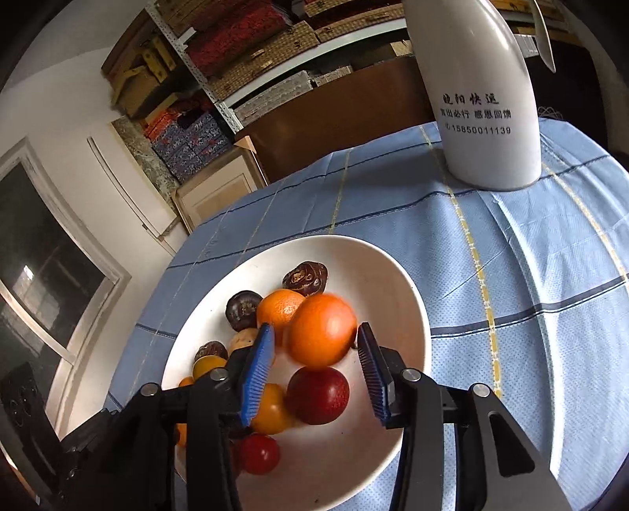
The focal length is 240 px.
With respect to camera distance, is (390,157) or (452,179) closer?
(452,179)

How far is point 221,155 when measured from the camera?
1.062m

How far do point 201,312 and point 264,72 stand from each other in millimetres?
1027

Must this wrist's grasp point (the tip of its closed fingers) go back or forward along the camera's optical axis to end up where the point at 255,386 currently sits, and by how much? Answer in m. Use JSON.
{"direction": "back", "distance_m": 0.051}

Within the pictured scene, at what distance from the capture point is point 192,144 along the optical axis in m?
1.136

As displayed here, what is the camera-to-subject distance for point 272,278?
26.2 cm

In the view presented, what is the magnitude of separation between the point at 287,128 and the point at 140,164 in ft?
3.134

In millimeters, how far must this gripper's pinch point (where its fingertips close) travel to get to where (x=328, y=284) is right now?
100

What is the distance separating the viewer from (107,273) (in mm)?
967

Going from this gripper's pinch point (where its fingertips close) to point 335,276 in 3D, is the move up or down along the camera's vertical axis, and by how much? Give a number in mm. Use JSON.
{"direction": "up", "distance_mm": 28}

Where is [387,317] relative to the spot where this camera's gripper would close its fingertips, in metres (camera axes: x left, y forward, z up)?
(-0.051, 0.039, 0.000)

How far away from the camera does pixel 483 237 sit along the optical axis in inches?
7.21

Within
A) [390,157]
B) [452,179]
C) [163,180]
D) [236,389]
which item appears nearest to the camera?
[236,389]

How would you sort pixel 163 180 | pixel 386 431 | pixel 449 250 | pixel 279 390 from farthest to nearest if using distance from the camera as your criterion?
pixel 163 180, pixel 449 250, pixel 279 390, pixel 386 431

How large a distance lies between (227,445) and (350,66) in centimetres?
117.0

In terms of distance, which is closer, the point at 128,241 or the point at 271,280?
the point at 271,280

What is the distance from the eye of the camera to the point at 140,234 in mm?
1117

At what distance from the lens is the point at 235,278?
0.271 m

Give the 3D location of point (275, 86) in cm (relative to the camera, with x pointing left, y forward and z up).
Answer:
(18.4, 85.4, 81.5)

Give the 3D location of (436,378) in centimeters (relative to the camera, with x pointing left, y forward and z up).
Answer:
(-7.9, 13.3, -7.3)

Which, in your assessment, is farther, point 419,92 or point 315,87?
point 315,87

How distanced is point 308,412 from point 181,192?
1477 mm

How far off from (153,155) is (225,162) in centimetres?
62.6

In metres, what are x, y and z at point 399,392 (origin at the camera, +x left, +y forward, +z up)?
(-0.028, 0.071, -0.042)

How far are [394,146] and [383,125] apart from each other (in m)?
0.620

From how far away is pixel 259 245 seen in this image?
0.367m

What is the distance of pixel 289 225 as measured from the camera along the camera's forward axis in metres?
0.368
